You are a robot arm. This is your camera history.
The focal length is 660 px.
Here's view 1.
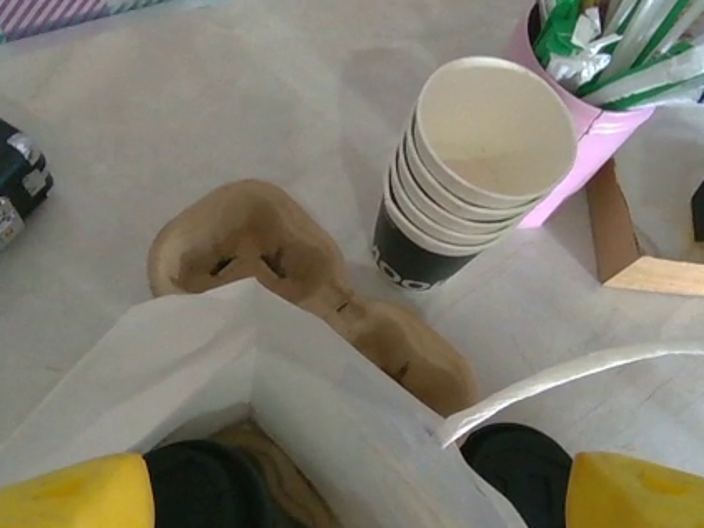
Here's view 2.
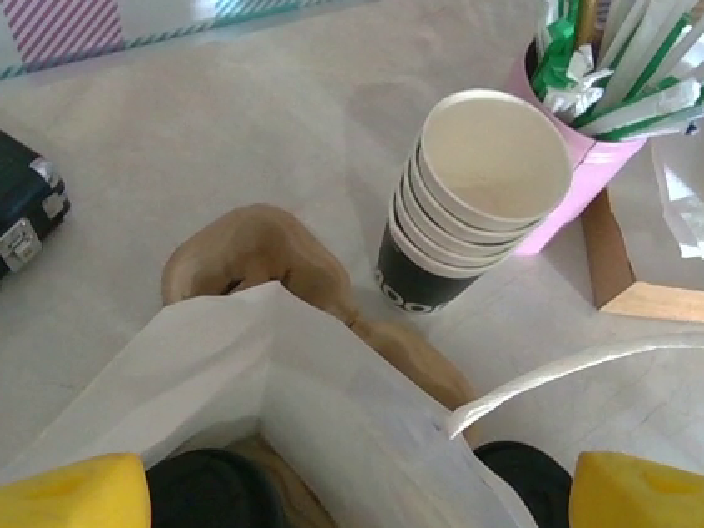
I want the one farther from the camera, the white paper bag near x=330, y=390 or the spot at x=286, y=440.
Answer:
the spot at x=286, y=440
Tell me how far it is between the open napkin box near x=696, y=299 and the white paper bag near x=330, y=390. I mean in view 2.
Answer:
14.8in
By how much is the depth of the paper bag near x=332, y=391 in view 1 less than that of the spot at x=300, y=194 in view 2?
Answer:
11.8in
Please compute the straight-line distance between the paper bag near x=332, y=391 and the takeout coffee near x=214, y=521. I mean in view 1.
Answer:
3.2in
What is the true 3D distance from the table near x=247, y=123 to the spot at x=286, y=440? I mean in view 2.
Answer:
11.5in
